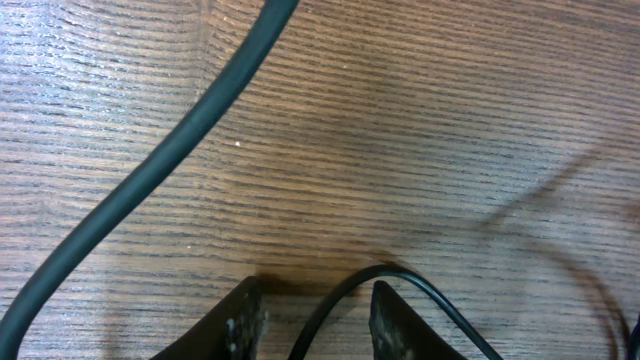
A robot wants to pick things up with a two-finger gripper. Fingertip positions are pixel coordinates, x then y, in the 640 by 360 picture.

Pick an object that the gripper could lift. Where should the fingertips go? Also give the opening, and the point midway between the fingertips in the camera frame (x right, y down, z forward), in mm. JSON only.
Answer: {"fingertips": [[88, 167], [181, 243]], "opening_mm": 30, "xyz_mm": [-47, 7, 83]}

